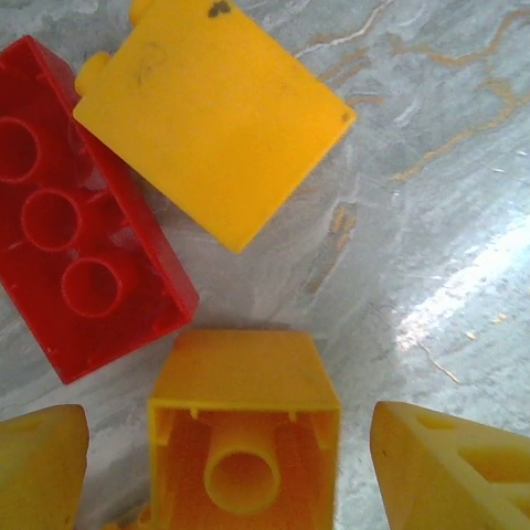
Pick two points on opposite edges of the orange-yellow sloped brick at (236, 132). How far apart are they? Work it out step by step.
True size ≈ 3.8 cm
Opposite edges: (127, 38), (298, 185)
Apparent size = √((298 - 127)² + (185 - 38)²) = 225 px
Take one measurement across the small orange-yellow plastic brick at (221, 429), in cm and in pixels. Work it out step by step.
True size ≈ 3.1 cm
Opposite edges: (148, 429), (339, 429)
Apparent size = 339 - 148 = 191 px
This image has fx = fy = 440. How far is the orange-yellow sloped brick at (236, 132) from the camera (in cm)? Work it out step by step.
Depth = focal length × true size / apparent size = 440 × 3.8 / 225 = 7.4 cm
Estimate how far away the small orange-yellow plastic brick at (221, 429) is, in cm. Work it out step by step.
Depth = focal length × true size / apparent size = 440 × 3.1 / 191 = 7.1 cm
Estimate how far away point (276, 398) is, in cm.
7.3
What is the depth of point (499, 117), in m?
0.10
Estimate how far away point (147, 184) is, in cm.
10.7
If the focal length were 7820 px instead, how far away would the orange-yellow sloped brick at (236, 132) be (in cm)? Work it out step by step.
Depth = focal length × true size / apparent size = 7820 × 3.8 / 225 = 132.1 cm
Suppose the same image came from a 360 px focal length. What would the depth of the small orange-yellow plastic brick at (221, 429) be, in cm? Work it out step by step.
Depth = focal length × true size / apparent size = 360 × 3.1 / 191 = 5.8 cm
